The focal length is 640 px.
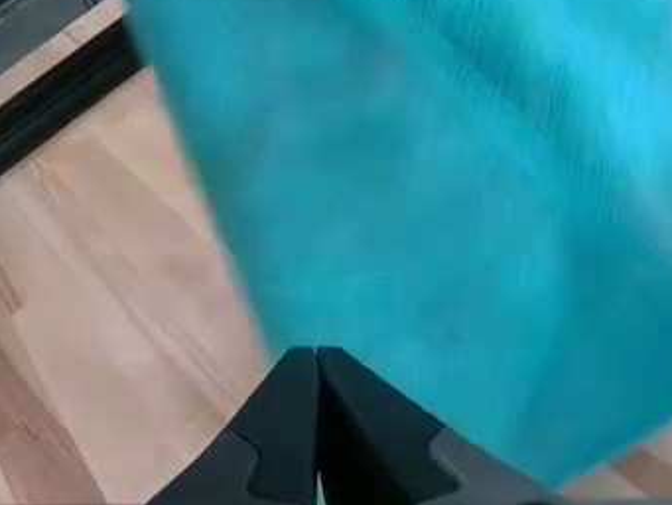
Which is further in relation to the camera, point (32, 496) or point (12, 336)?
point (12, 336)

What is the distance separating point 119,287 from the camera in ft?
1.330

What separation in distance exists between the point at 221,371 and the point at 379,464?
0.285 metres

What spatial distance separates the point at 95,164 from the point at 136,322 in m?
0.181

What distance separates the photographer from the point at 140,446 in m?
0.326

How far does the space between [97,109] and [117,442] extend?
335mm

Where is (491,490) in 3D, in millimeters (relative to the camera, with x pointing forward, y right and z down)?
(63, 15, 23)

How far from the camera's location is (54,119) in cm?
55.2

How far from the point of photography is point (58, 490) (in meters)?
0.321

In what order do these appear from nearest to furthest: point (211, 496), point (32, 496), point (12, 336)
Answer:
point (211, 496) < point (32, 496) < point (12, 336)

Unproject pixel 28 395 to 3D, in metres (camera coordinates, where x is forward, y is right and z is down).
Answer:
(0.368, -0.187, 0.087)

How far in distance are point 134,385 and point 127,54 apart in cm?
35.7

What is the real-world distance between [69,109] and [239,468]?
0.566 m

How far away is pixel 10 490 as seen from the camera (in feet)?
1.077

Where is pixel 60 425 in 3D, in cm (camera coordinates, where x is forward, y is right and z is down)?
(34.8, -15.8, 9.9)

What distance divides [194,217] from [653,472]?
0.297 meters

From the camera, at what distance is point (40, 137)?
54.8cm

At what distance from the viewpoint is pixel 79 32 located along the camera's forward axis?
0.659 meters

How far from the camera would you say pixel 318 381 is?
9.0cm

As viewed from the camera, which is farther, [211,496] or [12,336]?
[12,336]

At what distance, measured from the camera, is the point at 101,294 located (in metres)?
0.406

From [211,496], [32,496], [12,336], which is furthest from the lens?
[12,336]
